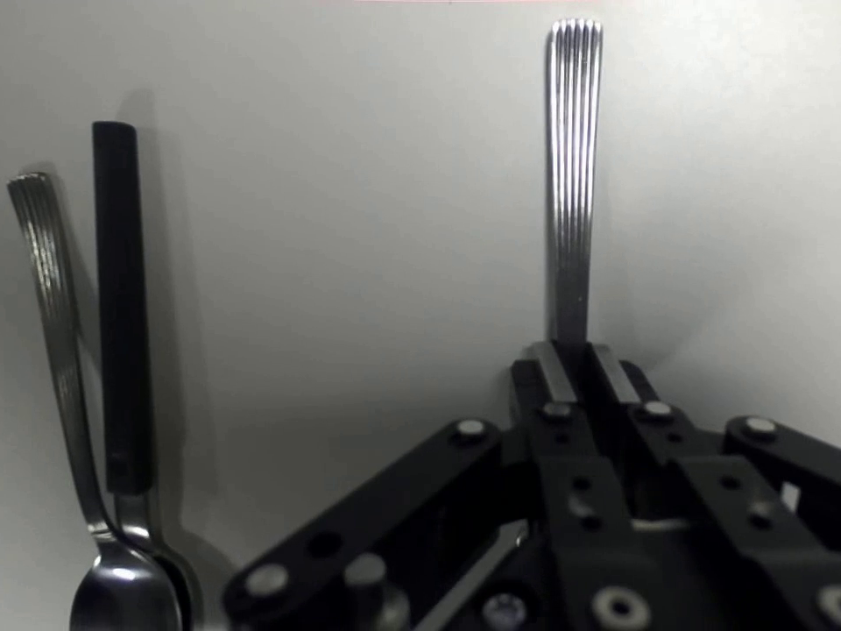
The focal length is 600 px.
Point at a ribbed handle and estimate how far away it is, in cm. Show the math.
Location: (573, 159)
Edges: (545, 180), (594, 183)
Size in the image = sqrt((594 - 545)^2 + (183 - 180)^2) = 49 px
Physical size ≈ 1.3 cm
Distance = focal length * physical size / size in the image = 600 * 1.3 / 49 = 15.9 cm
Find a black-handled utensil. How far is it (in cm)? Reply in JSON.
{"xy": [119, 308], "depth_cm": 17.9}
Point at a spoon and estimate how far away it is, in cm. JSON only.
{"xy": [124, 595], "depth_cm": 18.8}
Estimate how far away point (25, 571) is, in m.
0.210
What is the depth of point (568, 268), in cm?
16.4
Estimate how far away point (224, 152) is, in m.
0.175
